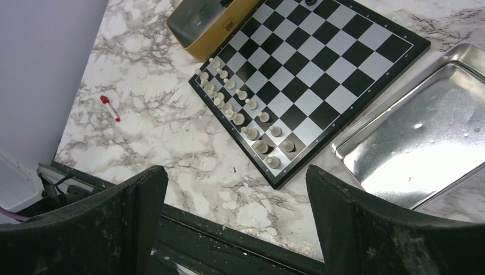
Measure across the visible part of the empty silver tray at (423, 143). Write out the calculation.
True size: about 12.4 cm
Edges: (399, 91), (466, 178)
Size in the image = sqrt((466 - 399)^2 + (178 - 91)^2) = 110 px
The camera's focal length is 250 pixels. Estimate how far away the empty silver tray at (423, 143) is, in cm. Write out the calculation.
Distance from the camera = focal length * true size / size in the image = 250 * 12.4 / 110 = 28.2 cm
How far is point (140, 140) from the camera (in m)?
0.548
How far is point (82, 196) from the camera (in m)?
0.556
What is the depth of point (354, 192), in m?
0.096
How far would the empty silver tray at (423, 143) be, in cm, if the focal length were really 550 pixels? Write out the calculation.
Distance from the camera = focal length * true size / size in the image = 550 * 12.4 / 110 = 62.0 cm
